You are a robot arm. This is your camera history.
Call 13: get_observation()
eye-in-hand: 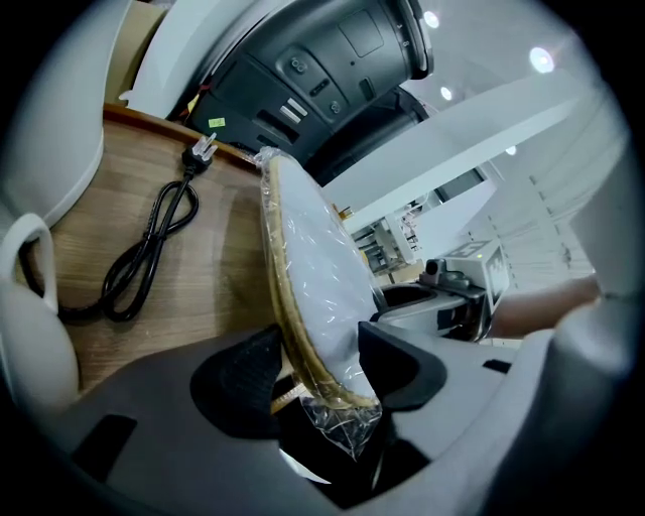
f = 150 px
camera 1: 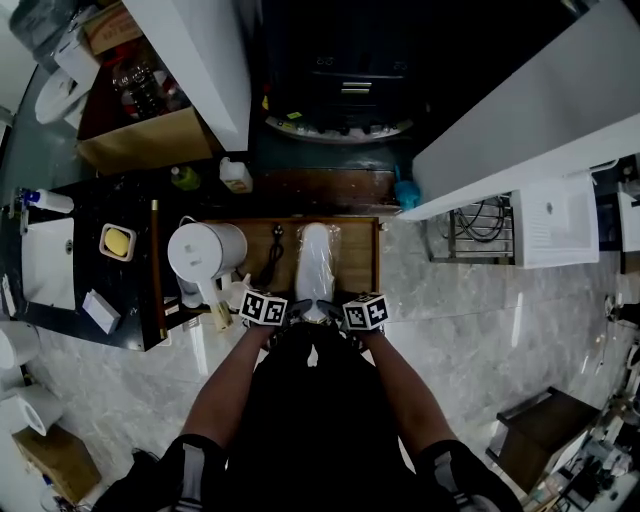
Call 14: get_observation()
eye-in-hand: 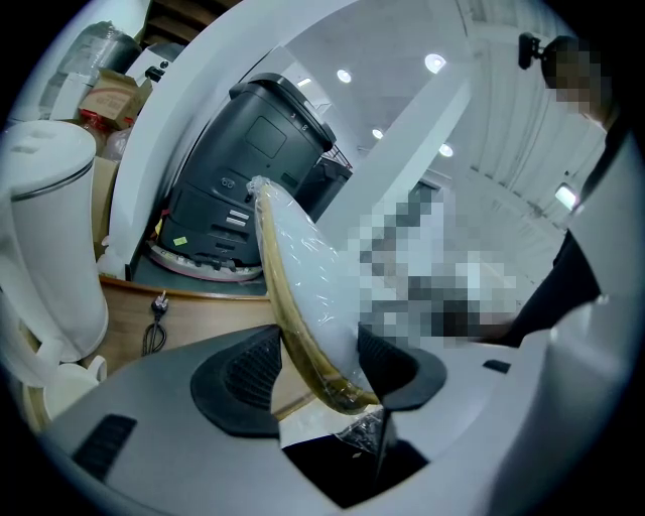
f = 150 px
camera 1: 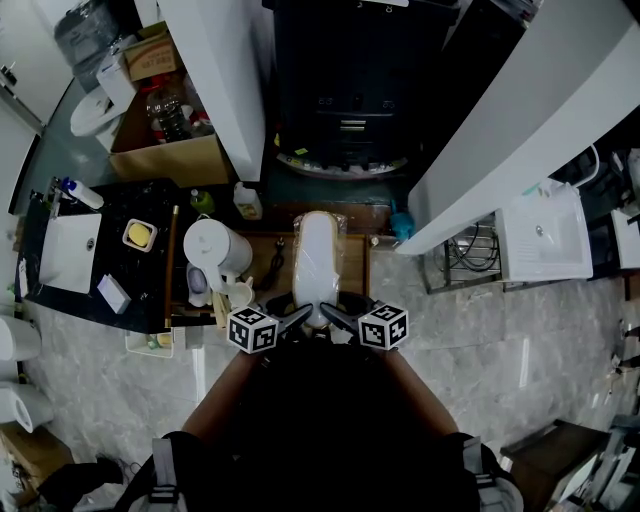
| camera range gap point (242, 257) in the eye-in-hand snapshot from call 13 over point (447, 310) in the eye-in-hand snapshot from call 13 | 0.046 m |
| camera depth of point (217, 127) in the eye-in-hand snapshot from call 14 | 0.429 m |
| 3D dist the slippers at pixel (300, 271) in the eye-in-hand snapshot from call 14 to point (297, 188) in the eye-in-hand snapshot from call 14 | 0.800 m |
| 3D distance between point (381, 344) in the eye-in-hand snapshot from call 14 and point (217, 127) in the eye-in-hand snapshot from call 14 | 0.797 m |
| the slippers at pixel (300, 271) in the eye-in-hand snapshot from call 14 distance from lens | 0.098 m |
